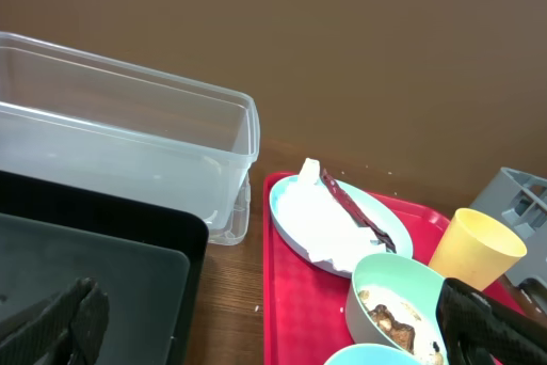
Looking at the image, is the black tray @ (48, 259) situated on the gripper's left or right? Left.
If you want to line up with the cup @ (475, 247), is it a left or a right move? Right.
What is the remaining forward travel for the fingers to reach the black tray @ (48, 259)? 5.8 in.
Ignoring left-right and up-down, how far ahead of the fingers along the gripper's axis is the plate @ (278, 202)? 11.6 in.
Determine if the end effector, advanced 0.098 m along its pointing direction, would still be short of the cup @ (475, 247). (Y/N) Y.
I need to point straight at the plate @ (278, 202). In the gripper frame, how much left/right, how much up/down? 0.3 in to the right and 5.7 in down.
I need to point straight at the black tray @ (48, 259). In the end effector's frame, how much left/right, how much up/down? 7.2 in to the left and 4.5 in down.
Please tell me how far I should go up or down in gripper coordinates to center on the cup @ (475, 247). 5.9 in down.
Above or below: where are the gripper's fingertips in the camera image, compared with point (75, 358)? Above.
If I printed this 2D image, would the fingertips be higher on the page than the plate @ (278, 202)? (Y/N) N.
